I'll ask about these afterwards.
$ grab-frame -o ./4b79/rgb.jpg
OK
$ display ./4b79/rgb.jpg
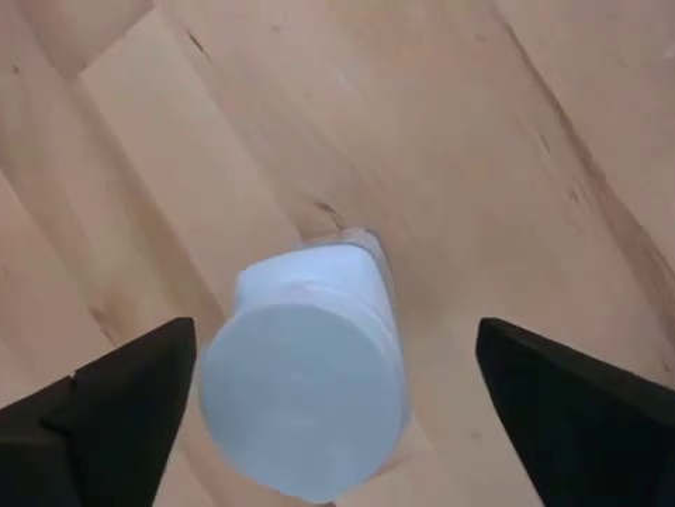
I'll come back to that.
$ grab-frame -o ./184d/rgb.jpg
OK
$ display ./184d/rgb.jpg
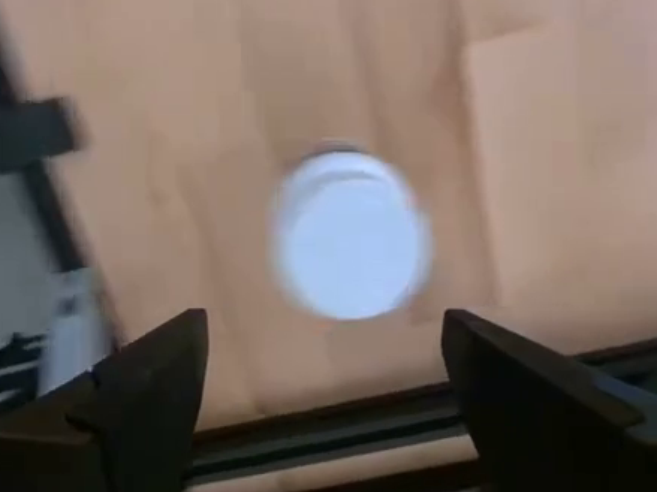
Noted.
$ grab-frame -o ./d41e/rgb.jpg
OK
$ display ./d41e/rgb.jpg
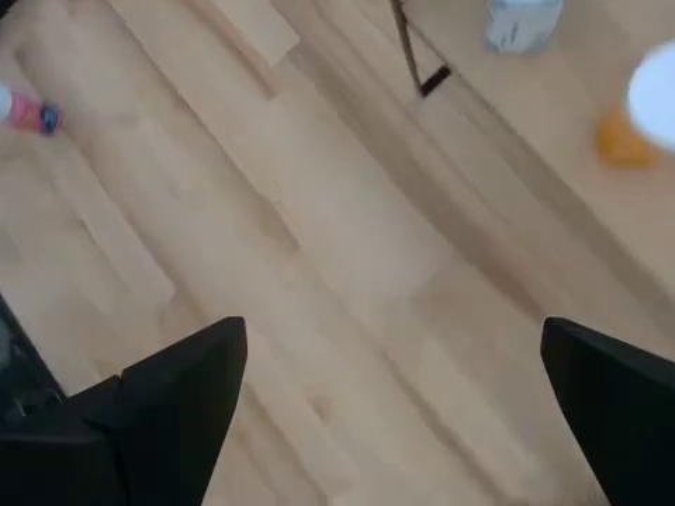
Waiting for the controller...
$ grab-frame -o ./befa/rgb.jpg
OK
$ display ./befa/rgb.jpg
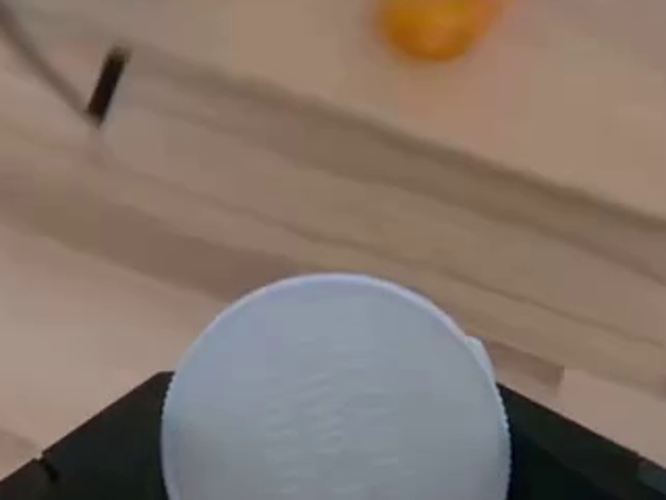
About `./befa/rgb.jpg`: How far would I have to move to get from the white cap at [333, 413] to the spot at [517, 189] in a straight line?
32.6 cm.
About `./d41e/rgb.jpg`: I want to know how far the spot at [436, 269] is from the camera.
42.2 cm.
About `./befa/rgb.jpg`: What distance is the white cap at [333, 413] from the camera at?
8.5 cm.
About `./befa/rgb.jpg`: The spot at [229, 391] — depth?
8.5 cm.
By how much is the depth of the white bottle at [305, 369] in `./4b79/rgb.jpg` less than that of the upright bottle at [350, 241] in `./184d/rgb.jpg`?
5.6 cm.
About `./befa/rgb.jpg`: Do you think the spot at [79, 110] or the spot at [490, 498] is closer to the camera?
The spot at [490, 498].
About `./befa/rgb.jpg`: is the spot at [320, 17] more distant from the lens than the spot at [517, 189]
No.
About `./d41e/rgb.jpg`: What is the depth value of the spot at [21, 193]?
56.4 cm.
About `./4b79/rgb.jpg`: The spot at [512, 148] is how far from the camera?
15.4 cm.
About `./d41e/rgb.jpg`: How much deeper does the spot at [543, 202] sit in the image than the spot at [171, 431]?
32.5 cm.
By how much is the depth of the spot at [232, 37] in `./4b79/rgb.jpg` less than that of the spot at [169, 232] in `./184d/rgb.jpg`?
7.3 cm.
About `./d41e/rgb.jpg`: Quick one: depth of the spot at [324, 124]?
45.6 cm.
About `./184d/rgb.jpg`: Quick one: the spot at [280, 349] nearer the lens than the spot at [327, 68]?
No.
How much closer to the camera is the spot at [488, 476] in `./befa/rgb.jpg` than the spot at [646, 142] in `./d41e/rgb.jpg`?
11.7 cm.
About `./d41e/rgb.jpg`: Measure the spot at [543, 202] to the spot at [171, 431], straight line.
39.4 cm.
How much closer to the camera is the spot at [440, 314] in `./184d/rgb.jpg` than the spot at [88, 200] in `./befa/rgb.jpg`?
11.7 cm.
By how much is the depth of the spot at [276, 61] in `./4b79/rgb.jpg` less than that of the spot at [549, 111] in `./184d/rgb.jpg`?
6.9 cm.
